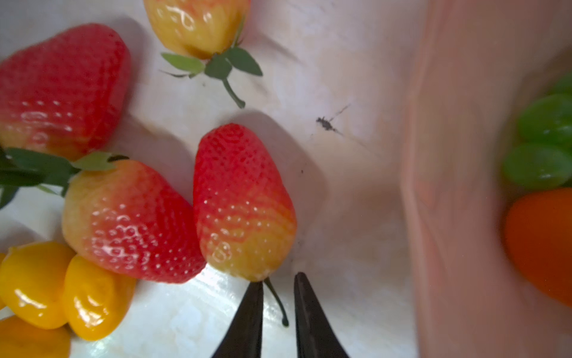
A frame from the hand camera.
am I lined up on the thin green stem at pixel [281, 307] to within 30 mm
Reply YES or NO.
YES.

